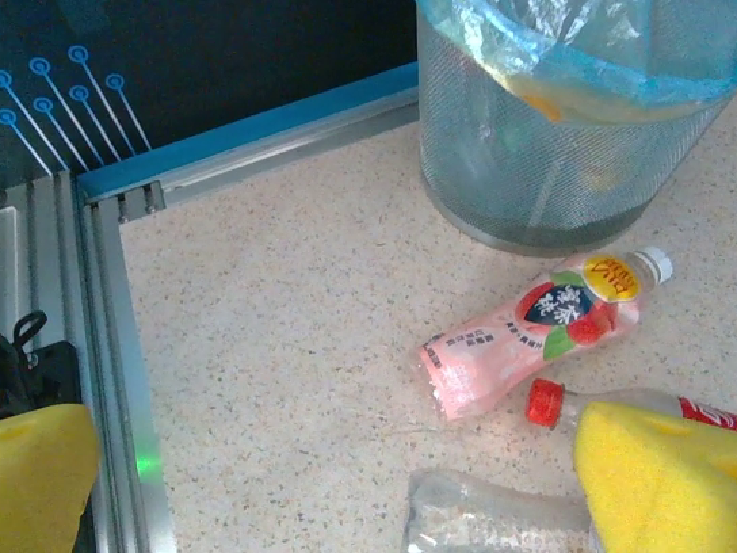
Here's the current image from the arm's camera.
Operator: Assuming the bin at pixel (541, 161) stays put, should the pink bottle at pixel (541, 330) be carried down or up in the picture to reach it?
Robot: up
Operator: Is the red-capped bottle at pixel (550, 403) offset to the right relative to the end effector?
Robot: yes
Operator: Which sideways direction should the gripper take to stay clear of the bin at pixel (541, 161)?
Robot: left
